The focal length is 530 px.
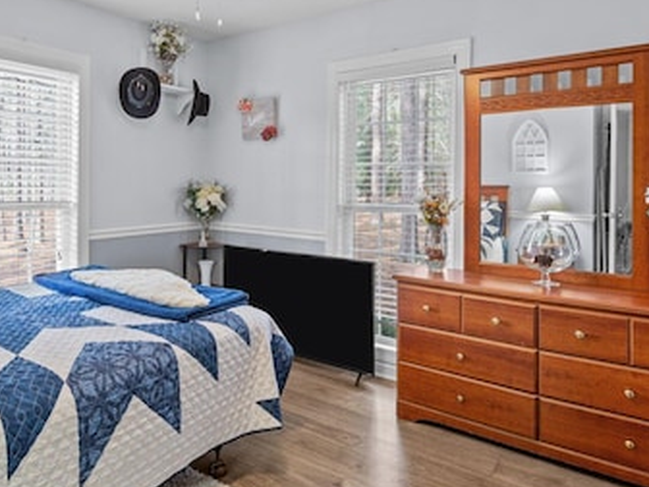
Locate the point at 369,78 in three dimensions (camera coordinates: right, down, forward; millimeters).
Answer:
(300, -1175, 3719)

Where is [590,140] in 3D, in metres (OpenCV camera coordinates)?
(1.36, -0.57, 3.01)

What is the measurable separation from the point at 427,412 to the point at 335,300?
0.96m

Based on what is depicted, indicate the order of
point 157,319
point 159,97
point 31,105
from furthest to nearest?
point 159,97 → point 31,105 → point 157,319

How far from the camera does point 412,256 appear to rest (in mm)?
3813

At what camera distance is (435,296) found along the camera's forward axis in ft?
10.2

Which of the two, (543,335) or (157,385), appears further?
(543,335)

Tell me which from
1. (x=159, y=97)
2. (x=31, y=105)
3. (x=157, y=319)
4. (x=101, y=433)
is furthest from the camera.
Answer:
(x=159, y=97)

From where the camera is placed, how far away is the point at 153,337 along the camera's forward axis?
220 centimetres

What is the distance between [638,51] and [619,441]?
184 centimetres

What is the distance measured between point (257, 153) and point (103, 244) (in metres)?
1.42

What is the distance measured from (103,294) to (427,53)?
2.49 meters

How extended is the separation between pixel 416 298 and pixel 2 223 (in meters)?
2.56

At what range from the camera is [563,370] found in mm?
2800

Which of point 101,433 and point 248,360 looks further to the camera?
point 248,360

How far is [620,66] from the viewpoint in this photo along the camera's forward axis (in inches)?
113

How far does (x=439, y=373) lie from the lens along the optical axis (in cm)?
313

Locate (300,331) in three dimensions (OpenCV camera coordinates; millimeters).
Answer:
(-208, 621, 3968)

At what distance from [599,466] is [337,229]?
1998 millimetres

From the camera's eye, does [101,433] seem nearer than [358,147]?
Yes

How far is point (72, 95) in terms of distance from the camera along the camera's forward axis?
335 centimetres

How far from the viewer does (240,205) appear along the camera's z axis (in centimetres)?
440

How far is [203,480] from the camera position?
2.43 m
